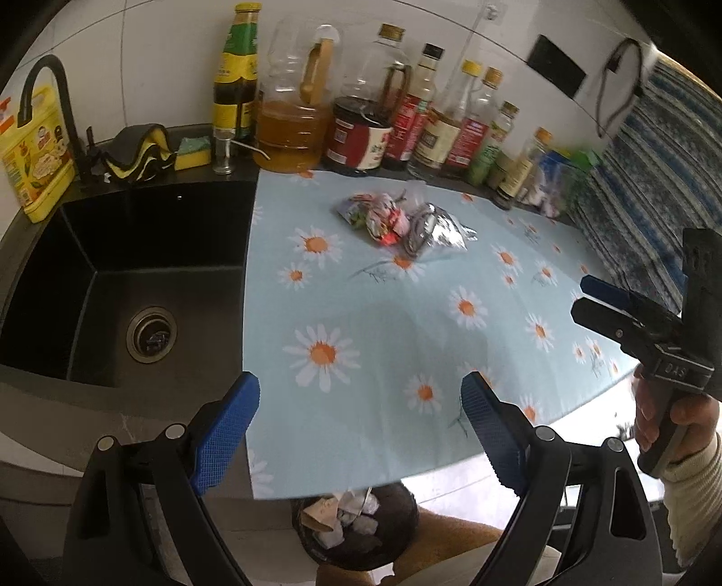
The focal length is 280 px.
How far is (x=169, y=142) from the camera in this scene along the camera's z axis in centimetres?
32.5

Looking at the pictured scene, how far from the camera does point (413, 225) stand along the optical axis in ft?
1.067

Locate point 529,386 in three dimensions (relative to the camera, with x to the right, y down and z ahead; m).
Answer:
(0.206, 0.106, 0.286)

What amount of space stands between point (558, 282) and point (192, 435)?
56.2 cm

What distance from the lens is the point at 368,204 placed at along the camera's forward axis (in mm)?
350

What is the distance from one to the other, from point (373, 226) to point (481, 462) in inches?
48.33

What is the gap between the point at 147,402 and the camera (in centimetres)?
32.0

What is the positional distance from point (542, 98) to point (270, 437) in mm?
720

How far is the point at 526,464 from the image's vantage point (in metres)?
0.061

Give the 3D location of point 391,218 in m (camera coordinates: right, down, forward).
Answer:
(0.034, -0.096, 0.313)

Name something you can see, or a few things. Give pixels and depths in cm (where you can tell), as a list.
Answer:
- crumpled silver foil bag (435, 227): 31.5 cm
- black sink (113, 279)
- yellow detergent jug (34, 153)
- red-and-white wrapper (377, 214): 31.6 cm
- black trash bin (357, 528): 47.1 cm
- black tap (71, 122)

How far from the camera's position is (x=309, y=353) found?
9.63 inches

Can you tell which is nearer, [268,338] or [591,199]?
[268,338]

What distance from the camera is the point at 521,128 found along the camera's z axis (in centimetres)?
44.8

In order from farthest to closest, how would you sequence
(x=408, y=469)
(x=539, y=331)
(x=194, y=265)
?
(x=194, y=265)
(x=539, y=331)
(x=408, y=469)

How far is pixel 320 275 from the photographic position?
0.295 meters

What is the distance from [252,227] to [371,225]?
0.142 m

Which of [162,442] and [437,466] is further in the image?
[437,466]
